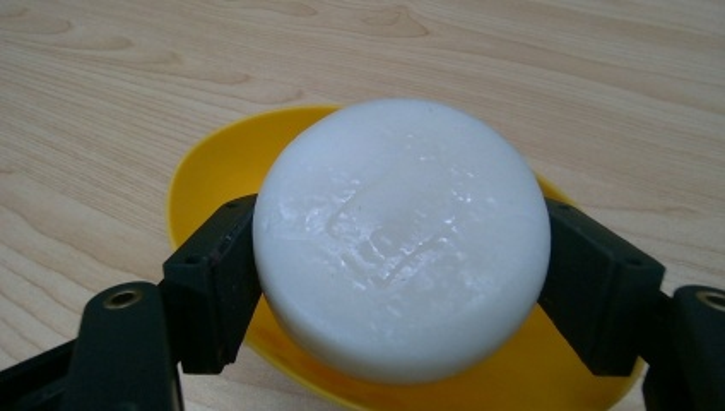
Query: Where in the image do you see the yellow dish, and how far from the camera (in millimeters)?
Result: <212, 172>, 119 millimeters
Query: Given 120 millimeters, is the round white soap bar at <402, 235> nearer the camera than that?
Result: Yes.
